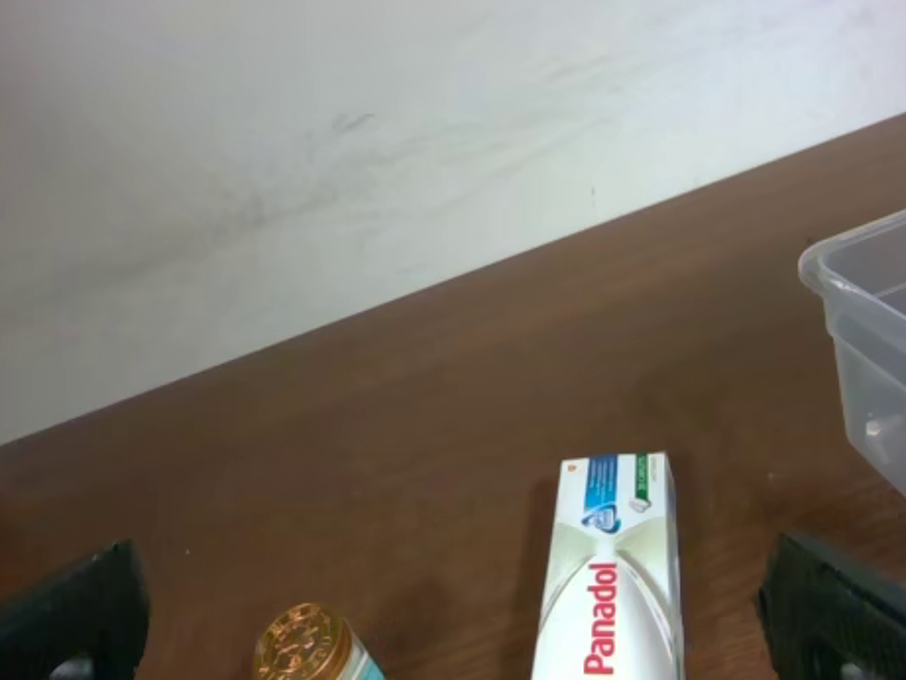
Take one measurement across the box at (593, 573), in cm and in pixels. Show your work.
Physical size ≈ 5.2 cm
Endpoints: (547, 573), (677, 573)
Apparent size = 677 - 547 = 130 px
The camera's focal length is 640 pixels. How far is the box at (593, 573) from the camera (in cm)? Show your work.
Depth = focal length * physical size / apparent size = 640 * 5.2 / 130 = 25.6 cm
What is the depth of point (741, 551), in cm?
27.4
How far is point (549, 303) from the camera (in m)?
0.519
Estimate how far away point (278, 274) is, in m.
0.615
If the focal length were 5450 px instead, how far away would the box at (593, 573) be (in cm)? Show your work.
Depth = focal length * physical size / apparent size = 5450 * 5.2 / 130 = 218.0 cm
